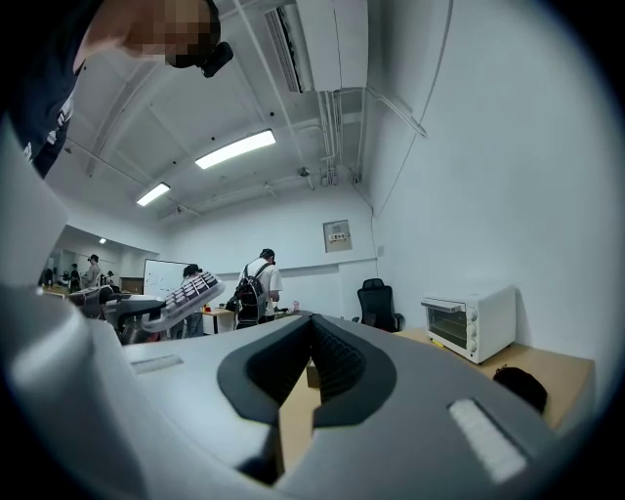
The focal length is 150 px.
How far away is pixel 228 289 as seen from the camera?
9.140ft

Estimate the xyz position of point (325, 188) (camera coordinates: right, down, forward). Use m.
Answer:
(0.254, -1.135, 2.815)

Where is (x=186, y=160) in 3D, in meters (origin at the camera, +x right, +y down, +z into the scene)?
(-2.377, -1.609, 2.040)

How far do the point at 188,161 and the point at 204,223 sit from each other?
5.301ft

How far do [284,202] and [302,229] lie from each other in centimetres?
70.4

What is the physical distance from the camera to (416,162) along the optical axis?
3.197 feet

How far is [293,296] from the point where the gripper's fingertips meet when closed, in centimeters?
257.5

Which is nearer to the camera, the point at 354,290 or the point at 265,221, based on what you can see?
the point at 354,290

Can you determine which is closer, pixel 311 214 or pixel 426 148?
pixel 426 148

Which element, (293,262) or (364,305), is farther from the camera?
(293,262)

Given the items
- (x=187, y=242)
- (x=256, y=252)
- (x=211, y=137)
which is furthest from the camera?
(x=187, y=242)

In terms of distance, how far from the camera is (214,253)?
2980 mm

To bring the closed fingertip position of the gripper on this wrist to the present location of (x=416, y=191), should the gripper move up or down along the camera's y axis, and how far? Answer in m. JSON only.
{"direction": "up", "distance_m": 0.523}

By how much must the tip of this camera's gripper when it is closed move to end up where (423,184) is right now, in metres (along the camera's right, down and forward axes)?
(0.883, -0.547, 0.859)

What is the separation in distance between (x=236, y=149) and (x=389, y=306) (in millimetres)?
2978

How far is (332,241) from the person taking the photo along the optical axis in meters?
2.566

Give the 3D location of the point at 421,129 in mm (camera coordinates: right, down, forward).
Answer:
(780, -841, 755)

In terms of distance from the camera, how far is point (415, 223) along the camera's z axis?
1.201 metres

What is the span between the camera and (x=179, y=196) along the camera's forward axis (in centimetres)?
279.7

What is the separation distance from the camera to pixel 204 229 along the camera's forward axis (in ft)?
10.448

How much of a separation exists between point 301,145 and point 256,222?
5.584 feet

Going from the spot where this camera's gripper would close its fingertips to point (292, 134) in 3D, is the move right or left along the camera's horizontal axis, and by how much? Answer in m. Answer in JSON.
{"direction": "left", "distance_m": 0.255}

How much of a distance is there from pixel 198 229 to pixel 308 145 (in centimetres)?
327.2

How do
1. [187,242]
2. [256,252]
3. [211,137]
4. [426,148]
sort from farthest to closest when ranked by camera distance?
[187,242]
[256,252]
[211,137]
[426,148]

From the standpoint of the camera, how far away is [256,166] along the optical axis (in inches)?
97.42

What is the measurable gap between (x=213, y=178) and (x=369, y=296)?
362.0cm

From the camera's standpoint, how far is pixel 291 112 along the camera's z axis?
1631 mm
